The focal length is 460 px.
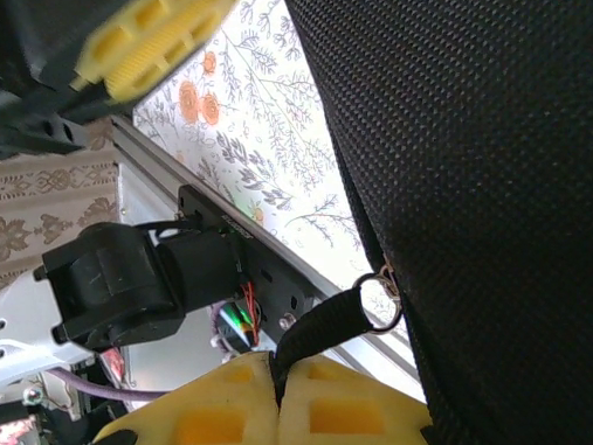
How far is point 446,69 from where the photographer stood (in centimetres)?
6.4

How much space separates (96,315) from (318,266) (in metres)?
0.153

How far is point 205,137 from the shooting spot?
1.348 feet

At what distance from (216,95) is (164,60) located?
25.9 cm

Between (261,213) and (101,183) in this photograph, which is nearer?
(261,213)

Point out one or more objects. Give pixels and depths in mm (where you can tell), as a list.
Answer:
- short black pull strap (321, 331): 86 mm
- metal ring (381, 303)
- bag (502, 132): 59 mm

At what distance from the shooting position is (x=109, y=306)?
0.300 m

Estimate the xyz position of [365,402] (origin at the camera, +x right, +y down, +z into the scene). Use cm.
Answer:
(1.1, 2.8, 7.2)

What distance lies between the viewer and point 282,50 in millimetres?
302

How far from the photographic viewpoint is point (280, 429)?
0.065 meters

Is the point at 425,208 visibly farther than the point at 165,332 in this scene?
No

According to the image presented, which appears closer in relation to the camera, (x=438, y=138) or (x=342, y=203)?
(x=438, y=138)

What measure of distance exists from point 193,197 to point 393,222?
38.6cm

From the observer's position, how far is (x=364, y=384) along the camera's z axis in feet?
0.251

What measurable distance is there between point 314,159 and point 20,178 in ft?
1.465

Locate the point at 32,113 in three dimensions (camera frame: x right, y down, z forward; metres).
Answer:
(-0.063, -0.026, 0.104)

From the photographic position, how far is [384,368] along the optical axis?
11.56 inches

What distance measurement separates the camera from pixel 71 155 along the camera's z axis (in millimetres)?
591
